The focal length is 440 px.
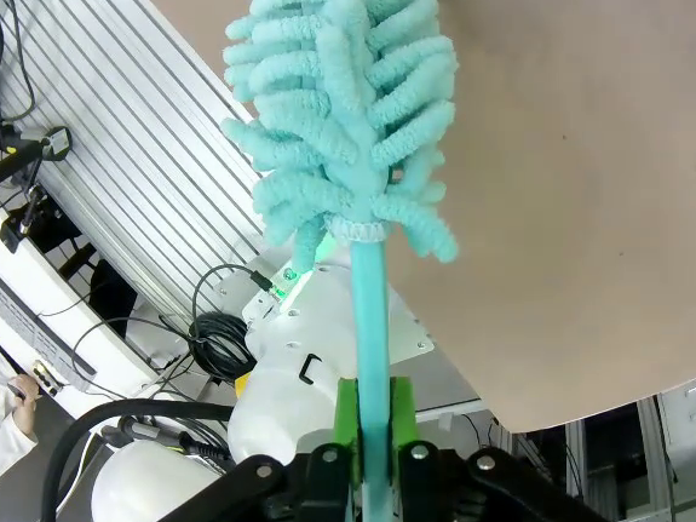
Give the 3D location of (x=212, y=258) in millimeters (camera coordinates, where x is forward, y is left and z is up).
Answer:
(605, 194, 4)

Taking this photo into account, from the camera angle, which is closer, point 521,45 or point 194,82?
point 521,45

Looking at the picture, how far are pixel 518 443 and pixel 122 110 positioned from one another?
1.580 metres

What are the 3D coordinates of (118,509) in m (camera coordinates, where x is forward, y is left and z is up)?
(0.252, 0.170, -0.181)

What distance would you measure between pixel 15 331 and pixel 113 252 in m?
0.384

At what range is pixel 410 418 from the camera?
118 mm

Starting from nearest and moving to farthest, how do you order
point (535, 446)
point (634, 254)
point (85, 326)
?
point (634, 254) → point (85, 326) → point (535, 446)

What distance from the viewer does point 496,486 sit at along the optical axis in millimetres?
87

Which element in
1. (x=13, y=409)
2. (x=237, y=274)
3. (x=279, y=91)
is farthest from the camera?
(x=13, y=409)

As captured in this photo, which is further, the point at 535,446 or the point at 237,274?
the point at 535,446

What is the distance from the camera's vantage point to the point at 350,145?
10.0cm

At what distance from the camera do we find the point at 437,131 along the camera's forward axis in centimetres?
10.1

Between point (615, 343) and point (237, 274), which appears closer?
point (615, 343)

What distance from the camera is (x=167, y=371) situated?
0.746 meters

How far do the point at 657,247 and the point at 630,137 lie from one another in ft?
0.301

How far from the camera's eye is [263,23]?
9.9 centimetres

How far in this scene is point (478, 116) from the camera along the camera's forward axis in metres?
0.264

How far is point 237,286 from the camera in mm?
611

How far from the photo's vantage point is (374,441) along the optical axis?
0.393 ft

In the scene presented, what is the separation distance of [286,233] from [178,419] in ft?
2.411

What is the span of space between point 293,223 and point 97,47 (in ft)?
1.768

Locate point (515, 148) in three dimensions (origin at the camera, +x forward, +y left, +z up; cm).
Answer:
(26.8, -11.0, 7.5)

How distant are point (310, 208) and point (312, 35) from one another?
4.3 cm
